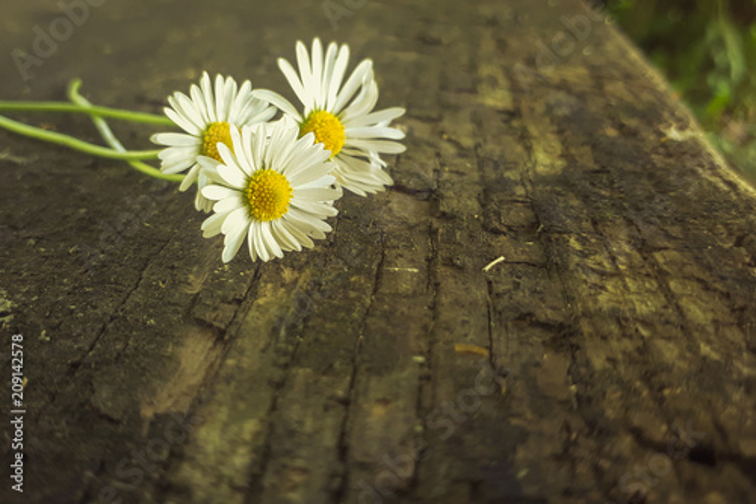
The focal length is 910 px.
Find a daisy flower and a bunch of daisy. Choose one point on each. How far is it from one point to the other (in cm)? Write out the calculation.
Daisy flower: at (340, 114), depth ≈ 16.7 cm
Bunch of daisy: at (280, 153), depth ≈ 15.2 cm
Difference in the image plane ≈ 1.3 cm
Depth difference = 16.7 − 15.2 = 1.5 cm
Distance = √(difference in the image plane² + depth difference²) = √(1.3² + 1.5²) = 2.0 cm
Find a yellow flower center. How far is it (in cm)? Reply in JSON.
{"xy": [268, 194], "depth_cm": 15.1}
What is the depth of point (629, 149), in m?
0.190
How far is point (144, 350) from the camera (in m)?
0.142
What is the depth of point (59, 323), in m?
0.147
